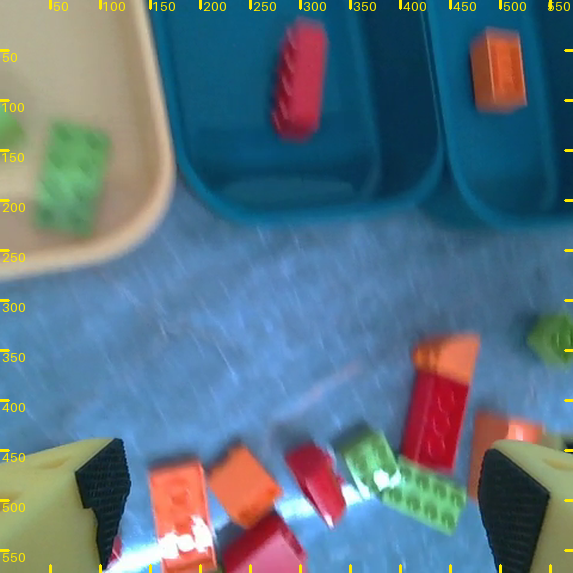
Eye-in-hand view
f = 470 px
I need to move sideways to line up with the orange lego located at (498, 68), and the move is 15 cm right.
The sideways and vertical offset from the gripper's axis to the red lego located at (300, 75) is 0 cm left and 6 cm up.
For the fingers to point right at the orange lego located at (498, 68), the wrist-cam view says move up.
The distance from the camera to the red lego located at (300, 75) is 29 cm.
